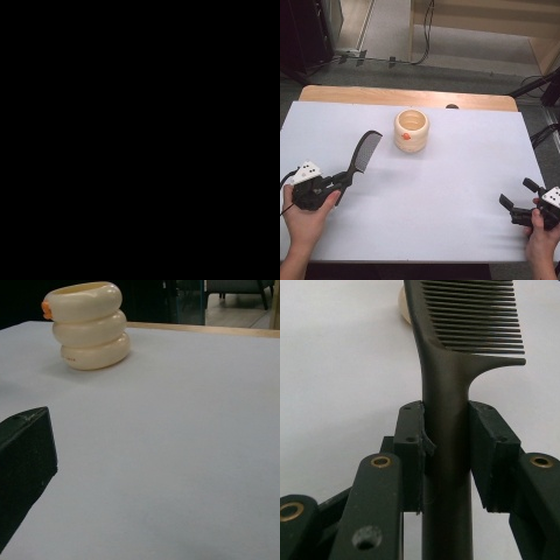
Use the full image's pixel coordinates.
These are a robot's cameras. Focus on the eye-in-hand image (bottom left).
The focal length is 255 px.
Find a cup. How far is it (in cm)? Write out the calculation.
Location: (89, 325)
Edge pixels: (53, 333), (125, 320)
Apparent span = √((125 - 53)² + (333 - 320)²) = 73 px
Actual span ≈ 9.8 cm
Distance = focal length × actual span / apparent span = 255 × 9.8 / 73 = 34.2 cm
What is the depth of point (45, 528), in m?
0.161
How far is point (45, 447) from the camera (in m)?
0.083
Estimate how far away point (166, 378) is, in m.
0.312
